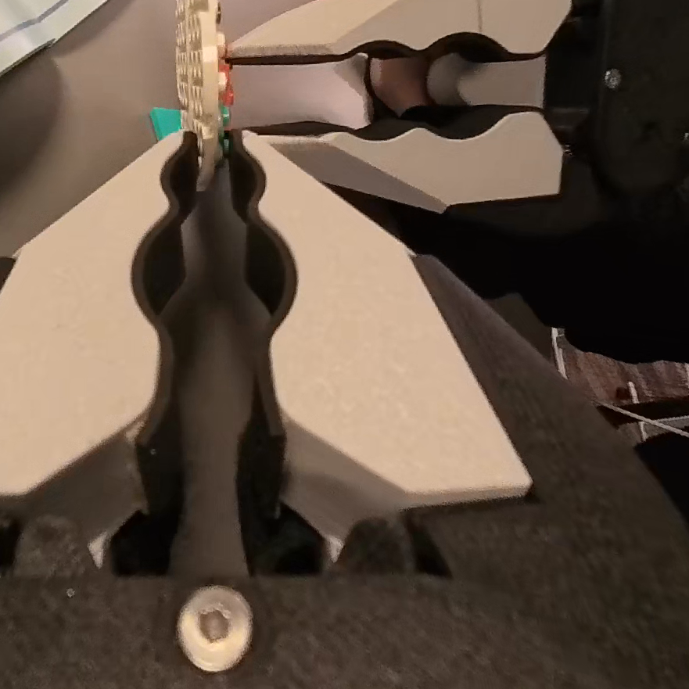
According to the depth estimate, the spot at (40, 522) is 6.2 centimetres from the camera.
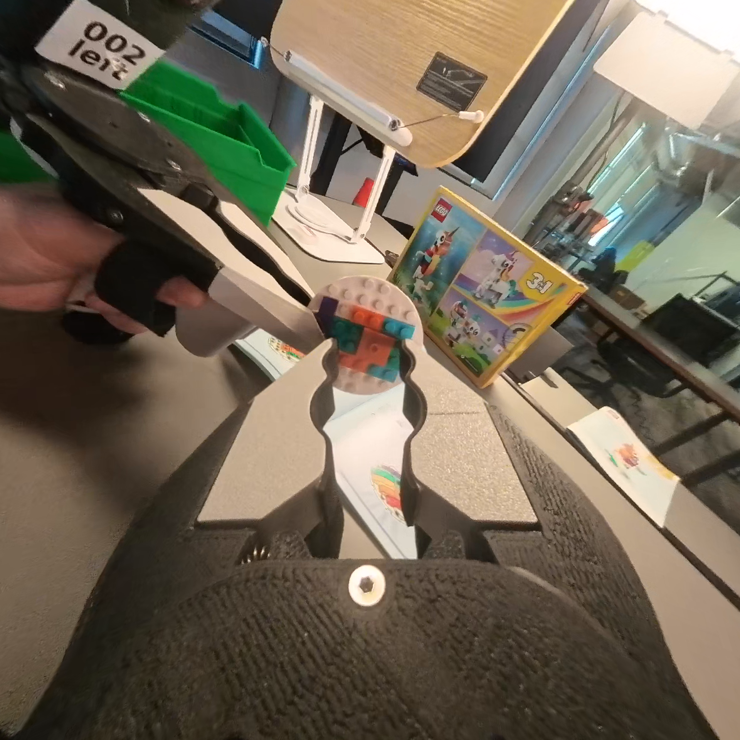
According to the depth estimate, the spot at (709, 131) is 399.2 centimetres from the camera.
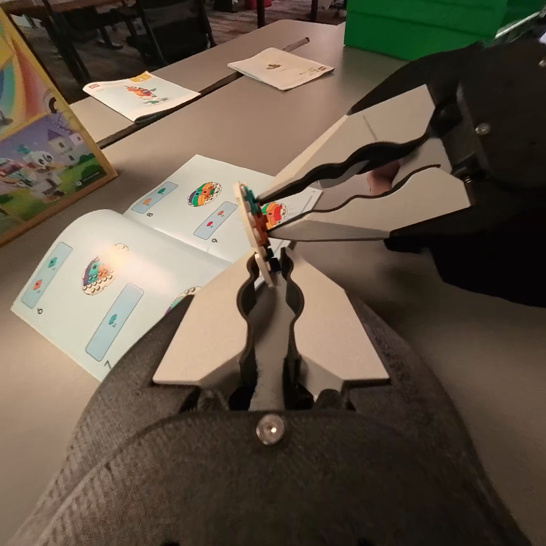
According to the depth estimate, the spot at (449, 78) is 11.5 centimetres from the camera.
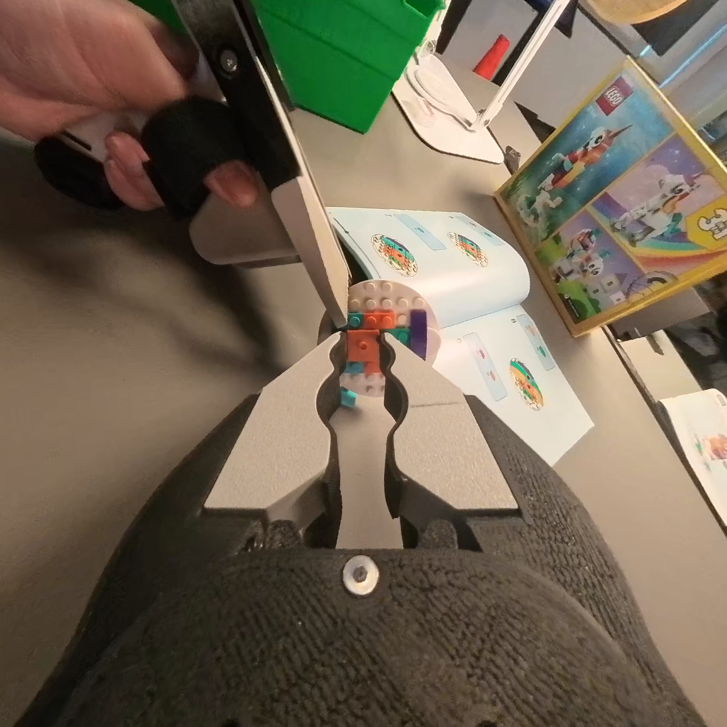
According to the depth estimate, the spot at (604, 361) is 32.6 centimetres from the camera.
